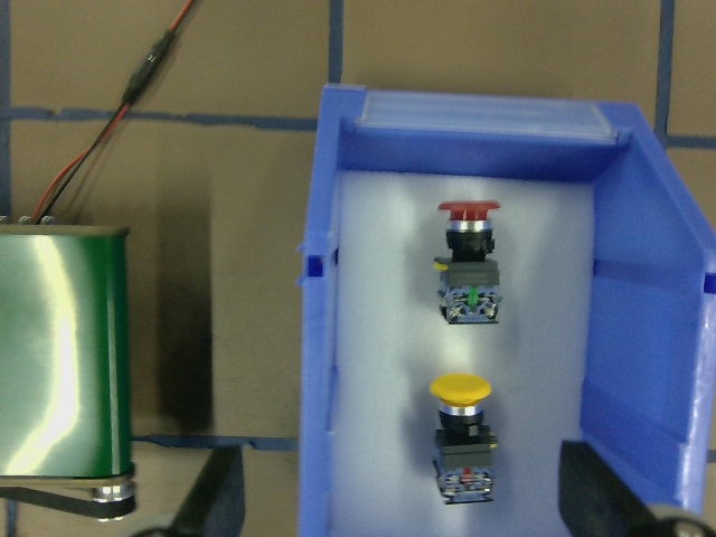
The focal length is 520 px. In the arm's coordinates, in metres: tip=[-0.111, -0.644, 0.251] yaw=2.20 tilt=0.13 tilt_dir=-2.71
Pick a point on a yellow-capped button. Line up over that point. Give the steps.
Yellow-capped button: pixel (455, 388)
Where the gripper would land: (371, 354)
Gap right in the image ≈ 0.056 m
Gap up in the image ≈ -0.021 m
Image right, in the arm's axes = (cos(yaw), sin(yaw)) = (cos(2.20), sin(2.20)) = (-0.589, 0.808)
Image up, in the arm's axes = (-sin(yaw), cos(yaw)) = (-0.808, -0.589)
Move = gap right × image right + gap up × image up = 0.056 × (-0.589, 0.808) + (-0.021) × (-0.808, -0.589) = (-0.016, 0.058) m
Goal = tip + move = (-0.111, -0.644) + (-0.016, 0.058) = (-0.127, -0.586) m
Length of the move = √((-0.016)² + 0.058²) = 0.060 m
Lined up before the move (within 0.02 m)? 0.060 ≥ 0.02, so no
